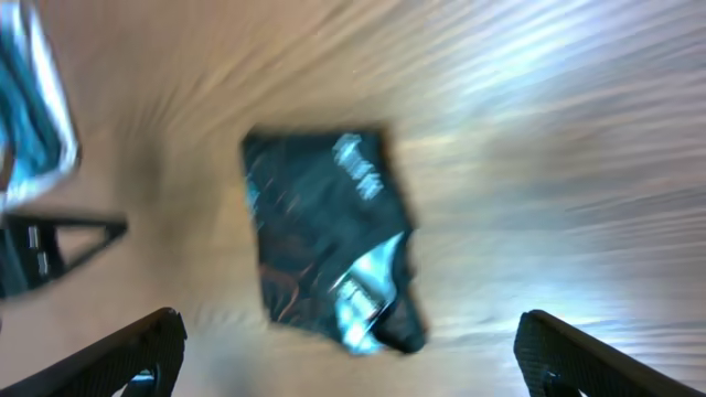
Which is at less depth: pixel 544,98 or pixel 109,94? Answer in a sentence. Measured from the camera, the closer of pixel 544,98 and pixel 109,94 is pixel 544,98.
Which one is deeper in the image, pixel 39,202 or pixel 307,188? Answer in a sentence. Comparing pixel 39,202 and pixel 307,188, the more distant object is pixel 39,202.
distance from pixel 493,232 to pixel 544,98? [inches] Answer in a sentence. The actual distance between pixel 493,232 and pixel 544,98 is close to 4.1 inches.
